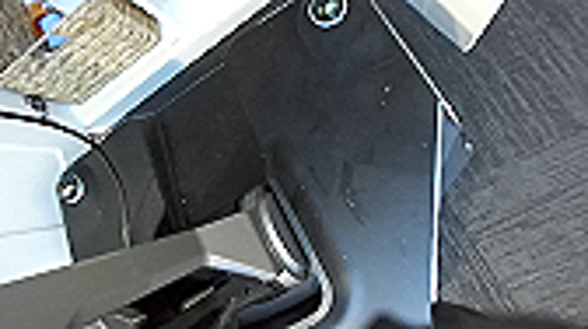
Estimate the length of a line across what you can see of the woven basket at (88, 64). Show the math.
Physical span ≈ 16.5 cm
Endpoints: (61, 30), (104, 85)
Span in the image = √((104 - 61)² + (85 - 30)²) = 70 px
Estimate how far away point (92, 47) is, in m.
0.660
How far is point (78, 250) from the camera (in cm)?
55.4
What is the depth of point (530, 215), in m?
0.589
